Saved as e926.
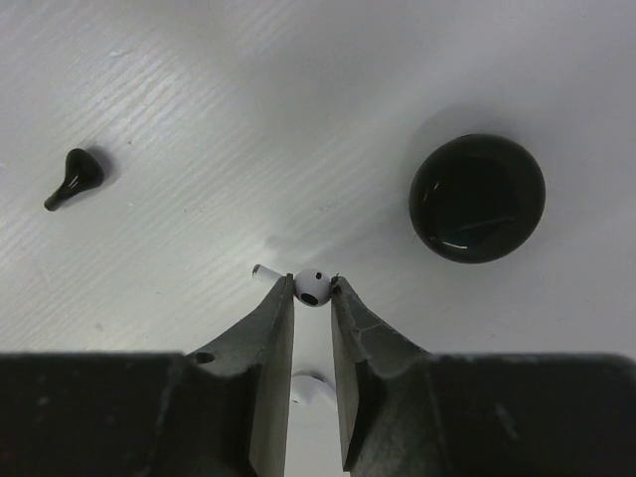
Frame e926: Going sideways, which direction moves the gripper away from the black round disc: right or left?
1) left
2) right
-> 1
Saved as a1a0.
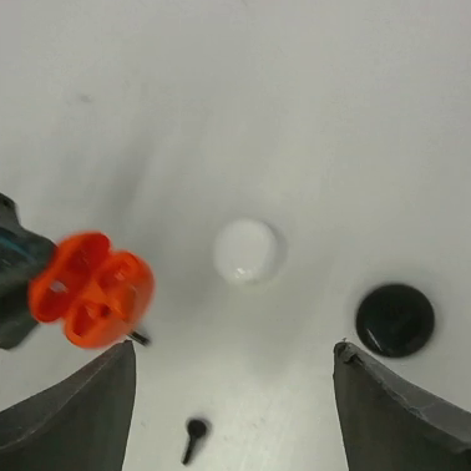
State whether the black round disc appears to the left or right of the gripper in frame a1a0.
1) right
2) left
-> 1
